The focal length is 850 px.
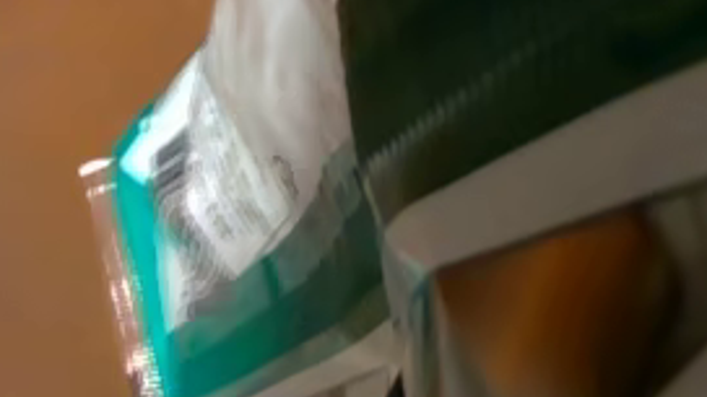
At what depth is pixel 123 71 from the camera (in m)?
0.38

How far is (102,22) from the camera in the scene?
37.2cm

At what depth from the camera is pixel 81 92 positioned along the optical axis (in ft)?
1.20

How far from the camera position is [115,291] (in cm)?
36.7

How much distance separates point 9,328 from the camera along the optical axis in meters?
0.35

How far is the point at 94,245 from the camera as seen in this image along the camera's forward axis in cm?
36.4

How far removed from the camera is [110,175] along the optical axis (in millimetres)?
369

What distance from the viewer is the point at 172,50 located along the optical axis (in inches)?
15.25
